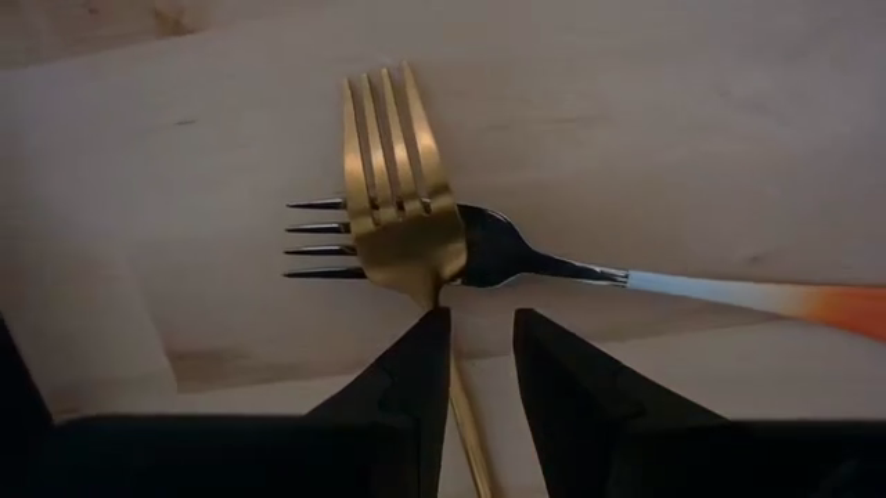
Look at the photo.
1. If the camera had to dodge the orange-handled fork near <651, 282>, which way should it dodge, right or left?
Left.
2. When the orange-handled fork near <651, 282> is spotted before the gold fork near <399, 195> during a straight side-to-side glance across the photo, toward which side, right or left, is the glance moving?
Left.
3. Is the x-value of the gold fork near <399, 195> larger than that of the orange fork near <582, 270> in the image?
No.
